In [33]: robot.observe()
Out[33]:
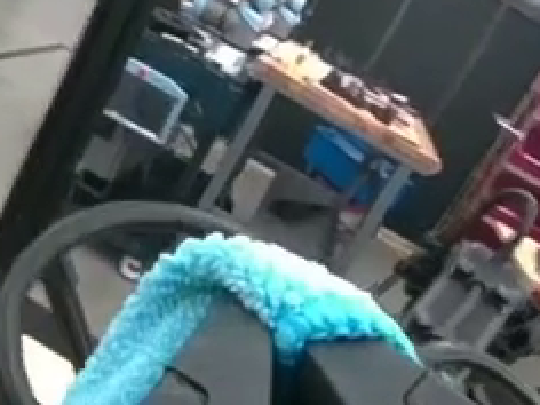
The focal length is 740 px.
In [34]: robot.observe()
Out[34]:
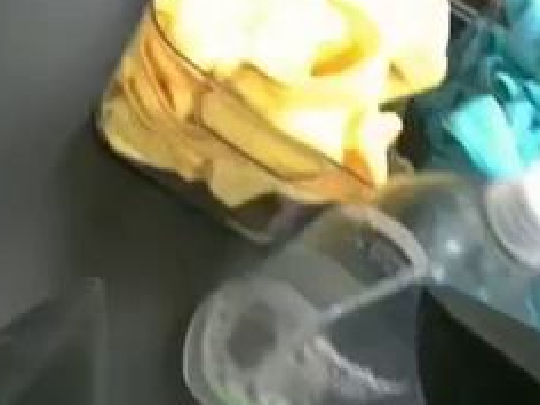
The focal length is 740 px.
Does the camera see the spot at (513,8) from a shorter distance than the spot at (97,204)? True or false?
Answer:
false
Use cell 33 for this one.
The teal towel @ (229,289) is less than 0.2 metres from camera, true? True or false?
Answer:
true
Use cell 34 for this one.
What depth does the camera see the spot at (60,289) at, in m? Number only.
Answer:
0.38
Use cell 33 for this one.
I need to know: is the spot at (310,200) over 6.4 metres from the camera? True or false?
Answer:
false
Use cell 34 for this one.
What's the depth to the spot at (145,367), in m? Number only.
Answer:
0.39
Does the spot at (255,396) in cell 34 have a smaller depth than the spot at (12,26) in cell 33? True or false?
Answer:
true
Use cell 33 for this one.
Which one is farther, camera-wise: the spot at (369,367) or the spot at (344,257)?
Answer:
spot at (344,257)
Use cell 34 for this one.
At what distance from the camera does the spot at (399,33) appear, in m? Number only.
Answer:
0.39
